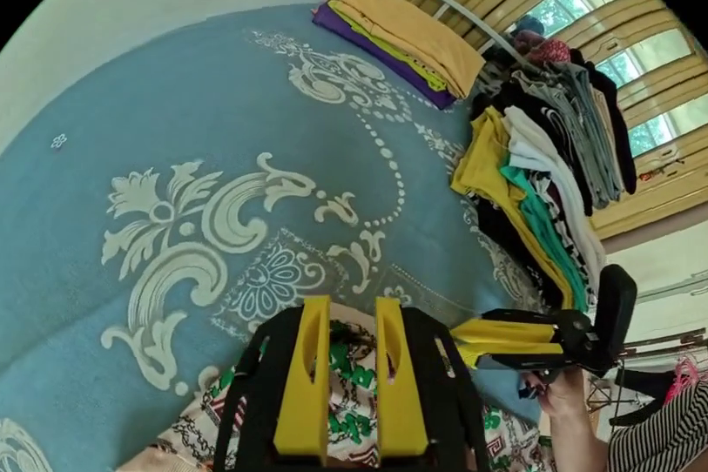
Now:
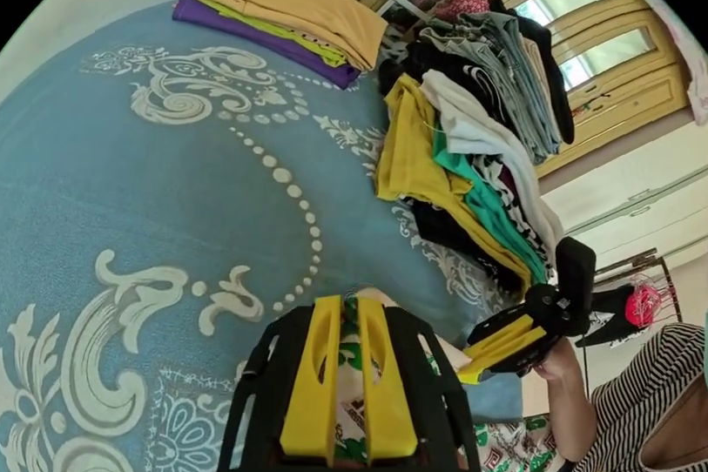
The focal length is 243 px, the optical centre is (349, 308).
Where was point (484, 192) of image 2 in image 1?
[535, 203]
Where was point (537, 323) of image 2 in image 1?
moved
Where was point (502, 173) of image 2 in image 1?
[549, 187]
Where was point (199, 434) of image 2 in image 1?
[289, 275]
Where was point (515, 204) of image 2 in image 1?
[561, 218]
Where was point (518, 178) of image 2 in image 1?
[563, 194]
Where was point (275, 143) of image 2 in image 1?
[385, 132]
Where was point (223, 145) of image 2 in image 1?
[350, 123]
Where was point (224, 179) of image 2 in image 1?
[349, 143]
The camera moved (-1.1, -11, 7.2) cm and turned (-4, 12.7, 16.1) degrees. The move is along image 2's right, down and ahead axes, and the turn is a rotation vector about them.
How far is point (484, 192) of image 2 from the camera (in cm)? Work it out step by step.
Same point in image 1: (535, 203)
Lens distortion: too large to triangulate
Depth by eye: about 28.0 cm
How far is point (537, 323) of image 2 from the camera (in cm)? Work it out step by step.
Same point in image 1: it moved, so can't triangulate
Depth by eye: about 24.0 cm
